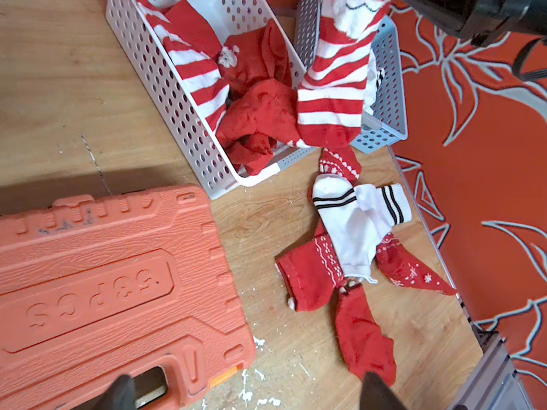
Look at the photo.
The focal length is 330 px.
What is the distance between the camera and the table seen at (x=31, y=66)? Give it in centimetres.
It's roughly 34.5 cm from the lens.

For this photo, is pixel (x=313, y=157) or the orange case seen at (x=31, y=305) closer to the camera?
The nearer one is the orange case seen at (x=31, y=305).

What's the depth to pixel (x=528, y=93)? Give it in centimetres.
Depth: 61.3 cm.

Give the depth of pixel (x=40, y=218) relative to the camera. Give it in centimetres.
Roughly 26.0 cm.

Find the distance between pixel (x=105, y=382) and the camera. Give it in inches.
Pixel (x=105, y=382) sits about 10.0 in away.

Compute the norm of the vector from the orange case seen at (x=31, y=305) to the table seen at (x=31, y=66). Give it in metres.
About 0.253 m, straight-line.

